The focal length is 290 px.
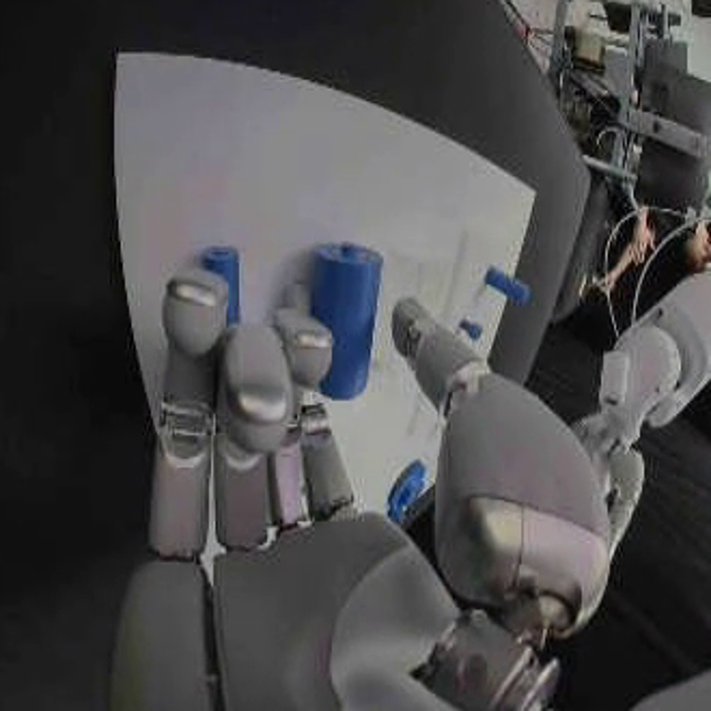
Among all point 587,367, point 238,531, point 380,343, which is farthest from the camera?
point 587,367

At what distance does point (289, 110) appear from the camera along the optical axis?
0.105m

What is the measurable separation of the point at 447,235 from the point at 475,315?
10.8cm

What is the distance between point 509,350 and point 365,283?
44.0 cm

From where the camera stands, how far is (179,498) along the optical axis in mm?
74

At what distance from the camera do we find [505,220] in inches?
10.36

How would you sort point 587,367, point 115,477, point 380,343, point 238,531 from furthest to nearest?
1. point 587,367
2. point 380,343
3. point 115,477
4. point 238,531

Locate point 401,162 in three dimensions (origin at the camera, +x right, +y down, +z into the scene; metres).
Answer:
(0.027, -0.090, 0.154)

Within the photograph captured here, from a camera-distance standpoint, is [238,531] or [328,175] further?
[328,175]

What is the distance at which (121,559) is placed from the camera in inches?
5.42

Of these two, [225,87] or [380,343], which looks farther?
[380,343]

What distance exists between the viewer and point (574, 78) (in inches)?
32.19

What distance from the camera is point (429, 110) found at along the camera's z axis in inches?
5.98

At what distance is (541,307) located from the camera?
21.44 inches

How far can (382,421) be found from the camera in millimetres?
250

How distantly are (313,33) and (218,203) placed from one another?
7.2 cm

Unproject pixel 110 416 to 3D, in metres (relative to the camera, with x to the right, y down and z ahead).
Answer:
(-0.117, 0.024, 0.109)

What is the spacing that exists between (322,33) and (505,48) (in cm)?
17.5

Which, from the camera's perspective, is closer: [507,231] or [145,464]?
[145,464]

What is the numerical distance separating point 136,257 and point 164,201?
0.067ft

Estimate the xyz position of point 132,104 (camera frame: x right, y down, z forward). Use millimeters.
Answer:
(-77, -69, 68)

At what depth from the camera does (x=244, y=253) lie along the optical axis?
12.1 centimetres
